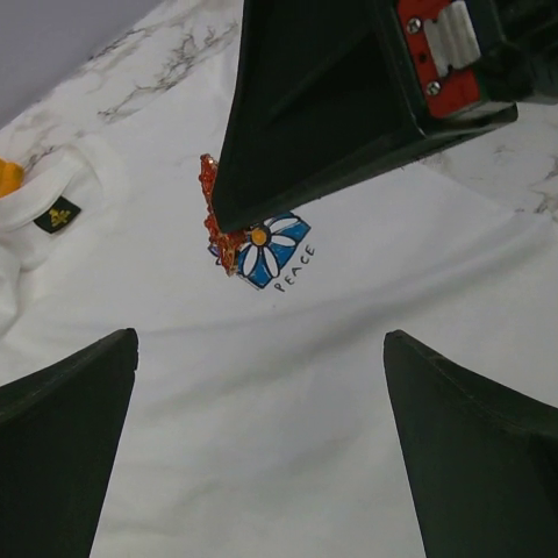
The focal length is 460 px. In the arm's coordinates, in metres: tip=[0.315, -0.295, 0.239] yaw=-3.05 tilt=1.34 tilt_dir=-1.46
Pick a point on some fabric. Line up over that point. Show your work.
Fabric: at (258, 450)
Spot straight below the gripper: (306, 437)
Error right in the picture ≈ -0.036 m
Error up in the picture ≈ -0.008 m
Picture right, in the arm's axes = (cos(yaw), sin(yaw)) = (cos(-3.05), sin(-3.05)) = (-0.996, -0.091)
Picture up, in the arm's axes = (-sin(yaw), cos(yaw)) = (0.091, -0.996)
Move = error right × picture right + error up × picture up = -0.036 × (-0.996, -0.091) + (-0.008) × (0.091, -0.996) = (0.035, 0.011) m
Target = tip + move = (0.315, -0.295) + (0.035, 0.011) = (0.350, -0.284) m
Length of the move = √(0.035² + 0.011²) = 0.037 m
Lined up before moving (within 0.02 m)? 0.037 ≥ 0.02, so no
